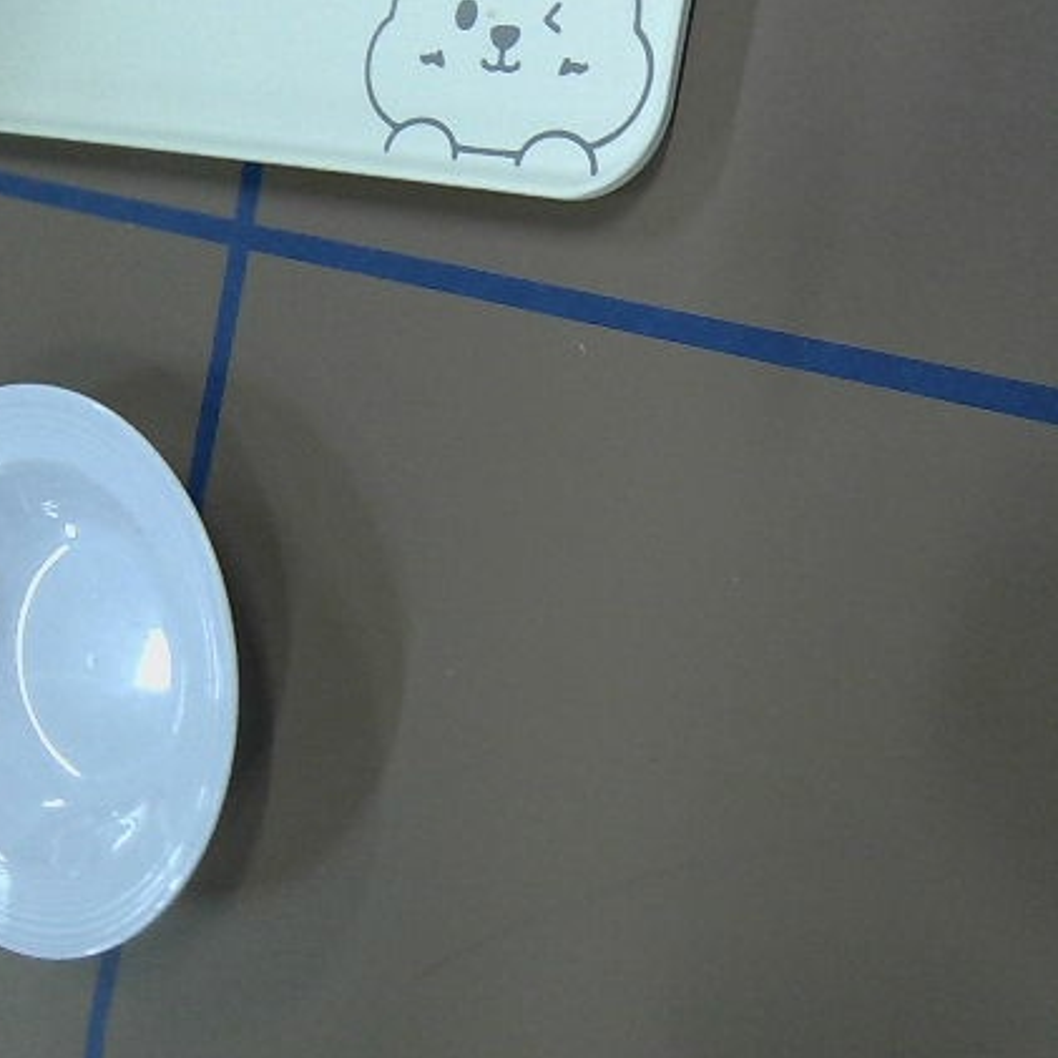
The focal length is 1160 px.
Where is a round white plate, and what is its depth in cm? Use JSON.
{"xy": [49, 667], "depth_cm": 48.2}
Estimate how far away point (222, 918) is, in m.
0.456
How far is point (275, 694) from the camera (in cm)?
44.4
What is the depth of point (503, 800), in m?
0.401
